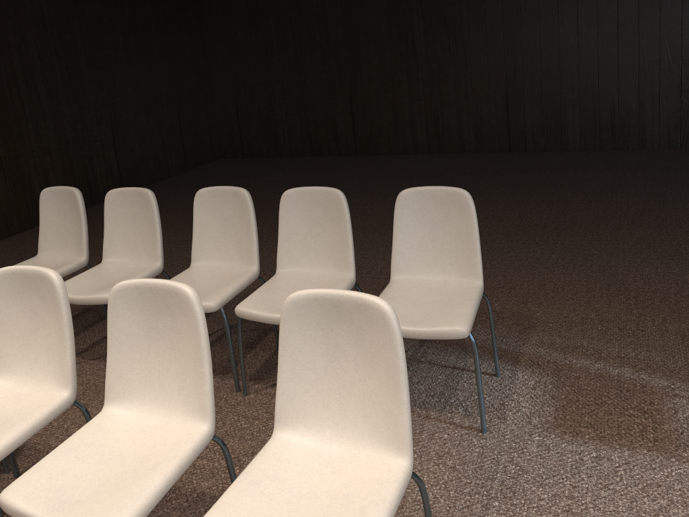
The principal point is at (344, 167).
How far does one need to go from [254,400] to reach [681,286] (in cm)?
251

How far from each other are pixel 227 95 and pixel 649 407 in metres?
7.64

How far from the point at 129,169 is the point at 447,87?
4.26 m

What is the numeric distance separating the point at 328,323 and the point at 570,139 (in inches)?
247

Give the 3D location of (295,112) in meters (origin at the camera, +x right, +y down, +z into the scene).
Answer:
(-0.73, -0.81, 8.69)

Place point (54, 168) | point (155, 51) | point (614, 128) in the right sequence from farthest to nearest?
1. point (155, 51)
2. point (614, 128)
3. point (54, 168)

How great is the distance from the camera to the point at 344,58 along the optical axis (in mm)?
8191

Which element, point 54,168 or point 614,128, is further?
point 614,128

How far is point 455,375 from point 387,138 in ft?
18.4

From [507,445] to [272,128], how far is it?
7.04 metres

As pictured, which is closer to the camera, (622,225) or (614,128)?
(622,225)

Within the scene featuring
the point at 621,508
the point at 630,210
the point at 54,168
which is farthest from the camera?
the point at 54,168

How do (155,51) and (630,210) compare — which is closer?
(630,210)

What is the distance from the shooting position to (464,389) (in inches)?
105

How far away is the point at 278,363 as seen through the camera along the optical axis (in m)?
1.75

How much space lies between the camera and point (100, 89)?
720 centimetres

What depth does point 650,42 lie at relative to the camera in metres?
6.68

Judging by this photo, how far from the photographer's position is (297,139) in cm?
879

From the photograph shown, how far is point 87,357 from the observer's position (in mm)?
3342

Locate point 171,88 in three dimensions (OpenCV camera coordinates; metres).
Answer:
(-2.46, -1.12, 8.37)

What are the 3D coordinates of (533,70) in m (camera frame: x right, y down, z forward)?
(2.32, -1.19, 7.24)

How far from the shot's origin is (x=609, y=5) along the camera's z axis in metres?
6.76
